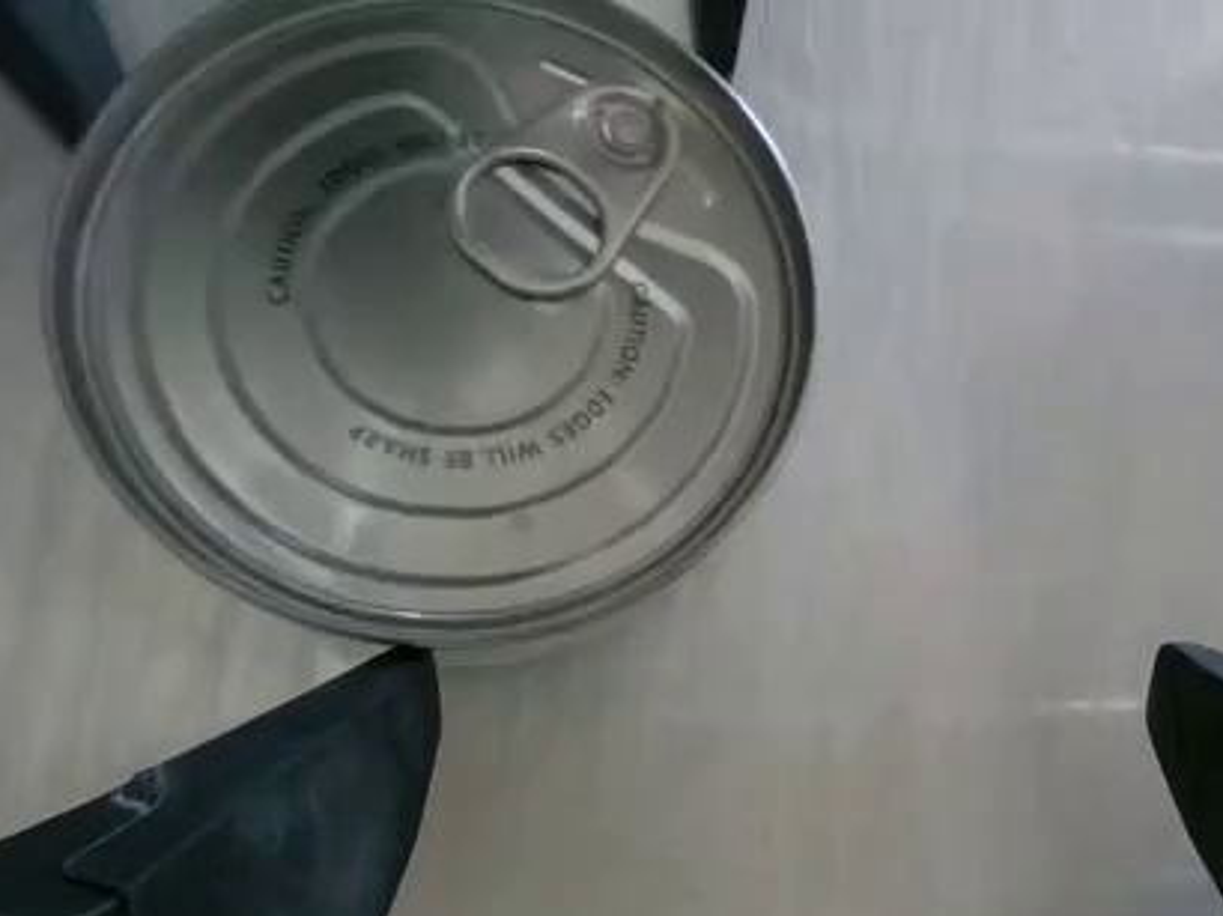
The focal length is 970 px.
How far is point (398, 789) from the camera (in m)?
0.094
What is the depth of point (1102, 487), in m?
0.160
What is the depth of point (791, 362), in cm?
12.0
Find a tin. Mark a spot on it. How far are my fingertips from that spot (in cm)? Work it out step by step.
Where the fingertips would meet: pixel (822, 703), depth ≈ 10.9 cm
Tin: pixel (436, 314), depth ≈ 11.5 cm
Forward = object depth - fingertip depth = 11.5 - 10.9 = 0.6 cm
Right of the fingertips ≈ -4.5 cm
Down from the fingertips ≈ -4.5 cm
Straight-line distance = sqrt(forward^2 + right^2 + down^2) = sqrt(0.6^2 + (-4.5)^2 + (-4.5)^2) = 6.4 cm
